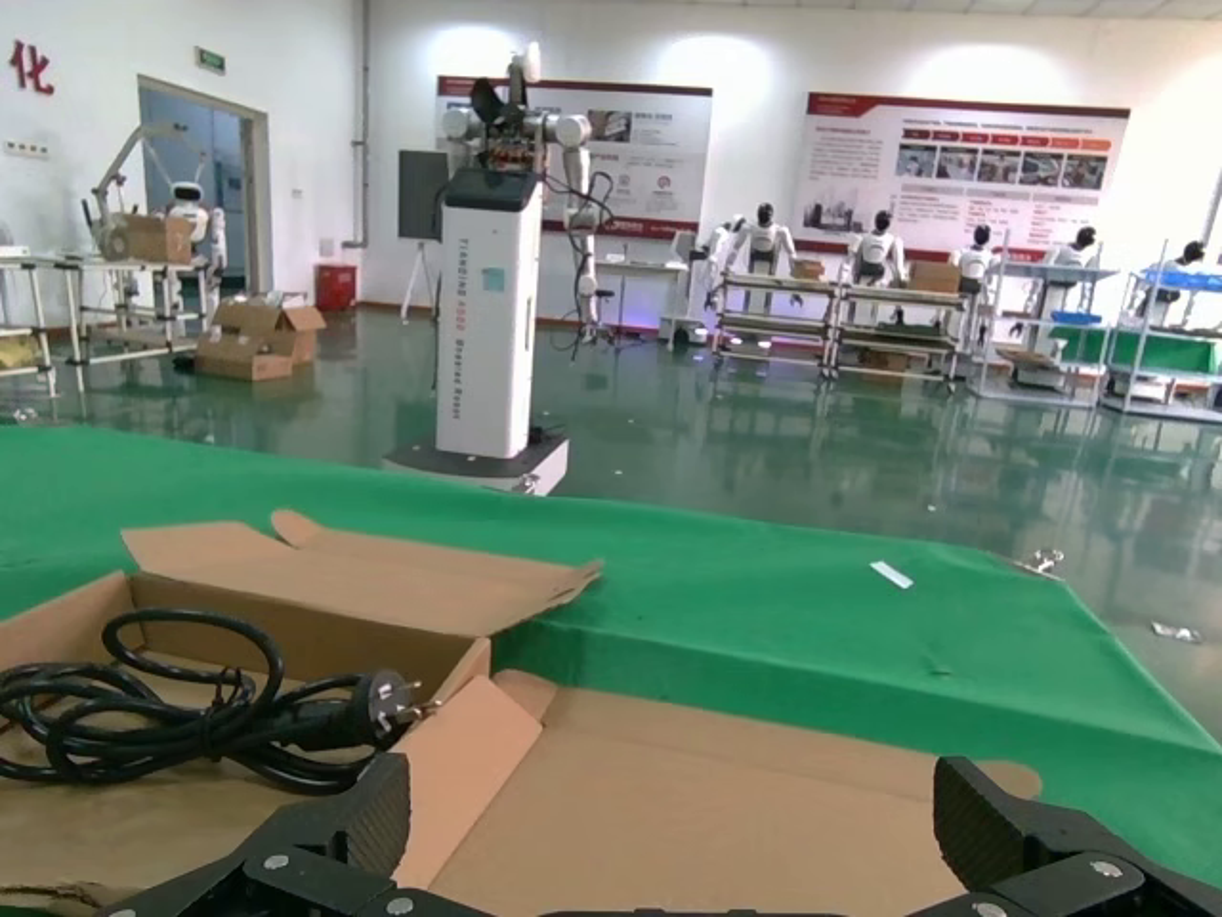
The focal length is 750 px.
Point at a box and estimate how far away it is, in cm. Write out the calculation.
Location: (930, 276)
Edge pixels: (912, 275), (960, 279)
Size in pixels = √((960 − 912)² + (279 − 275)²) = 48 px
Actual size ≈ 35.0 cm
Depth = focal length × actual size ÷ size in pixels = 750 × 35.0 ÷ 48 = 546.9 cm
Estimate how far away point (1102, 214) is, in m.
5.845
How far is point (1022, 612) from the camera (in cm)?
60.6
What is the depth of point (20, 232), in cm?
423.7
